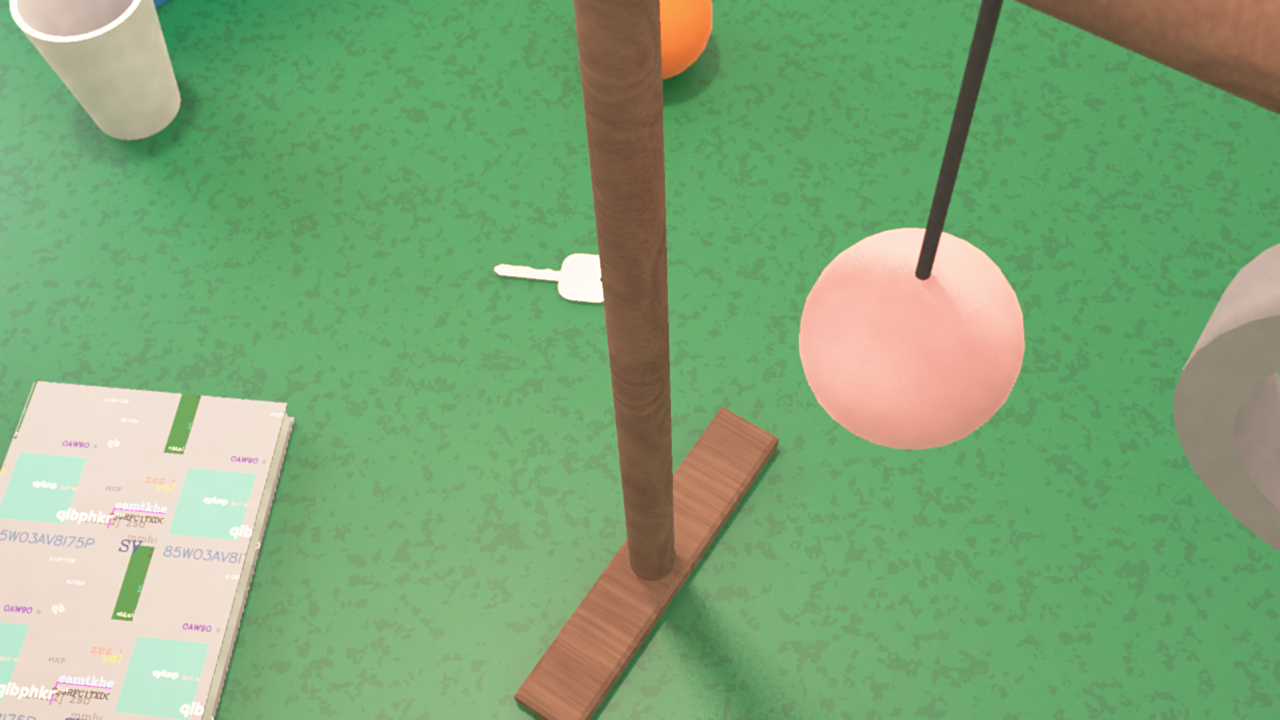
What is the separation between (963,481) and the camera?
24.83 inches

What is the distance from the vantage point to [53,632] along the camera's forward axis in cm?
59.3

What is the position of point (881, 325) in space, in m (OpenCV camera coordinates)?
(0.056, -0.008, 0.327)

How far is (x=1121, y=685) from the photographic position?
582 millimetres

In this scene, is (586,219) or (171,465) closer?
(171,465)

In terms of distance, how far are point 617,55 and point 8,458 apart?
1.430 ft

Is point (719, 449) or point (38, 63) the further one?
point (38, 63)

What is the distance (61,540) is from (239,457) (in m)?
0.082

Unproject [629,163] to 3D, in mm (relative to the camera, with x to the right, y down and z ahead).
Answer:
(-3, -49, 353)

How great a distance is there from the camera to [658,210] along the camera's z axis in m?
0.377

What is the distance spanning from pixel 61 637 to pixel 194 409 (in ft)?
0.375

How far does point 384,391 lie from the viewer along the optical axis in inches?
26.11

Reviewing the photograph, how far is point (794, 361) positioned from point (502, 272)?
0.489ft

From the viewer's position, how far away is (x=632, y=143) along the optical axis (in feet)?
1.136

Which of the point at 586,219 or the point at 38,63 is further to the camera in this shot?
the point at 38,63

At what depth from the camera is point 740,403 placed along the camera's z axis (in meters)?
0.654

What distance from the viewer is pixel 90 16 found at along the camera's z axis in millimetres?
727
